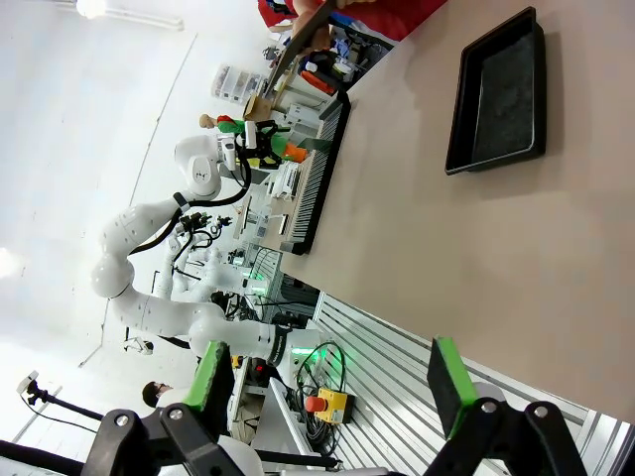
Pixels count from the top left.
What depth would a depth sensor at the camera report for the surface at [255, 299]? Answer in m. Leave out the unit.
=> 2.18
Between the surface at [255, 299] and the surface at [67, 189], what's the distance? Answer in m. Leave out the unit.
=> 4.26
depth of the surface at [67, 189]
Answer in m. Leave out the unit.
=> 4.43
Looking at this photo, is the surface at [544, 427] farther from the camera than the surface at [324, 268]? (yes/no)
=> No
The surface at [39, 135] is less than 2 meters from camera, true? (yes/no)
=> No
